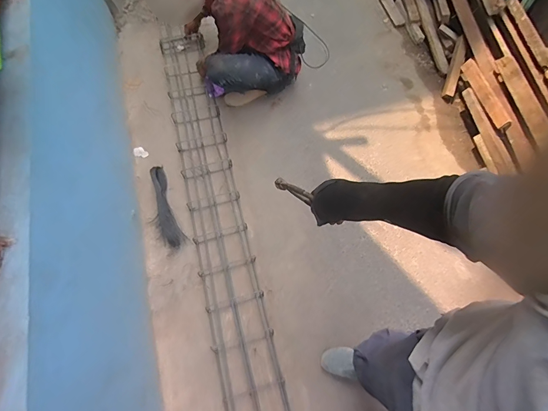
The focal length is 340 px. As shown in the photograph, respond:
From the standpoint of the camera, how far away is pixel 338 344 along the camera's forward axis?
4.444ft

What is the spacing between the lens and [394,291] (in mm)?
1424

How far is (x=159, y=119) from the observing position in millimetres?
1757

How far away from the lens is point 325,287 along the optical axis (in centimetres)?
145.3

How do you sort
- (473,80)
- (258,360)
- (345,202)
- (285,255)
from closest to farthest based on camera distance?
(345,202) → (258,360) → (285,255) → (473,80)

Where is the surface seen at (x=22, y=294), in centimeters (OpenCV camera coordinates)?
(-51.8, 18.3, 73.7)

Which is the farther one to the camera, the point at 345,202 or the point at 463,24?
the point at 463,24

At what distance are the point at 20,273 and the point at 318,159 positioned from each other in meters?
1.245

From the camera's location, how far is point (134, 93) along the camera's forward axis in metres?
1.802

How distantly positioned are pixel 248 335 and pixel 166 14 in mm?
1751

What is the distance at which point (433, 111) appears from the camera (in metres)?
1.771

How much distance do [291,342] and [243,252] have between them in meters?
0.422

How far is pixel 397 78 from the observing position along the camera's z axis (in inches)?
73.75

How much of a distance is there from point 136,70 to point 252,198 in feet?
3.153

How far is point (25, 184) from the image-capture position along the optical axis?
2.823 feet

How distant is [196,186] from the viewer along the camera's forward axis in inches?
63.71

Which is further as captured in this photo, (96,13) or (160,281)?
(96,13)

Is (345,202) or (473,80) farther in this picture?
(473,80)

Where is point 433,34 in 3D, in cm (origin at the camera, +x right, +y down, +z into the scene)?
(91.3, -97.6, 188.5)

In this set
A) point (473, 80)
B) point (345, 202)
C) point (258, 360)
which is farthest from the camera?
point (473, 80)

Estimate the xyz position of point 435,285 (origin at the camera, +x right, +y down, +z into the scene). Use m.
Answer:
(0.695, 0.342, 1.413)

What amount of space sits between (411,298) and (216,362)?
83.2 cm

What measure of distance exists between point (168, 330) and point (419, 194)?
1180mm
